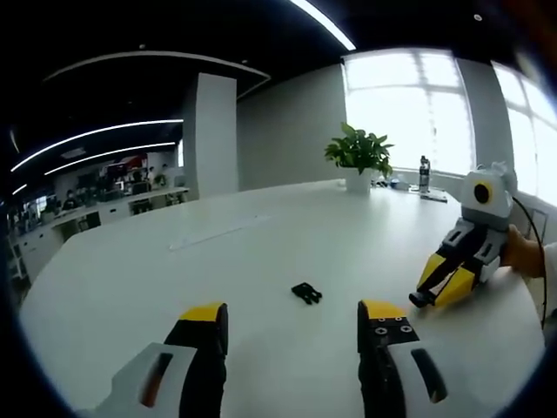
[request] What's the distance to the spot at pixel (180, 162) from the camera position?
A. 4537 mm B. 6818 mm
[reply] A
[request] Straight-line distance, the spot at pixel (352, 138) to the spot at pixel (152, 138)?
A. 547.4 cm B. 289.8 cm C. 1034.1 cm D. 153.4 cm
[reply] A
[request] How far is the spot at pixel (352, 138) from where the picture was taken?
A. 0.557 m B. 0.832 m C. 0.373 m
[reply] B
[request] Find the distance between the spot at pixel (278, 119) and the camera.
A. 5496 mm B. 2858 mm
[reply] B
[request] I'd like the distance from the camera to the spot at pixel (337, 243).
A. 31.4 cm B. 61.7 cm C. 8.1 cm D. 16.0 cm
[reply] A
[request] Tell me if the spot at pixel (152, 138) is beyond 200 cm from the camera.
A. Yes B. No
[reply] A
